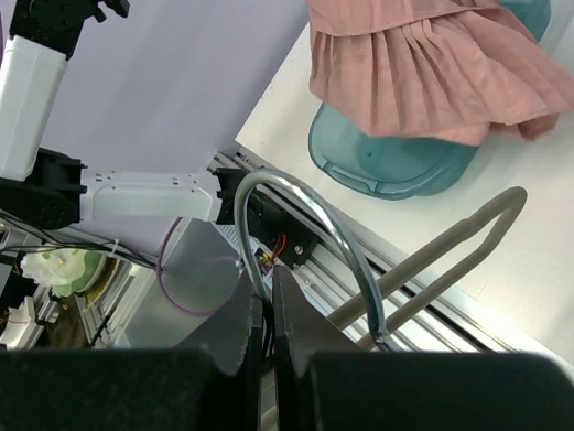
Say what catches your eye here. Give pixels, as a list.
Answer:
- hanger [446, 252]

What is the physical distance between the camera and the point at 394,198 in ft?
1.751

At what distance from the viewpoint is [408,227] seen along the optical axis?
591 millimetres

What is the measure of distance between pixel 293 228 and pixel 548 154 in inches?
14.92

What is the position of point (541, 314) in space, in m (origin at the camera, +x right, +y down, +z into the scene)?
(0.263, 0.102, 0.449)

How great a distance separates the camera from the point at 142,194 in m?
0.576

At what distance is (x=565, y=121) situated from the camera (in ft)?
1.647

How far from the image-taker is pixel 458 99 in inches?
17.50

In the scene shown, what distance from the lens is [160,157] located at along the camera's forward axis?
3.038 ft

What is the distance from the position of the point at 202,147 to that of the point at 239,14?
0.288 meters

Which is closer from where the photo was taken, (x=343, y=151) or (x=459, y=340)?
(x=459, y=340)

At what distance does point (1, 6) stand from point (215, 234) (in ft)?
1.726

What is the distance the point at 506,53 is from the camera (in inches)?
17.13

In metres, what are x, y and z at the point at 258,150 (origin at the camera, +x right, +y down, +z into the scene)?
(-0.059, -0.134, 0.890)

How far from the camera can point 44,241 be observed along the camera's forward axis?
83.8cm

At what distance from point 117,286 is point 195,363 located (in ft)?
3.782

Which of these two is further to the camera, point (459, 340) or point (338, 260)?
point (338, 260)

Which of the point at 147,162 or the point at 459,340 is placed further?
the point at 147,162
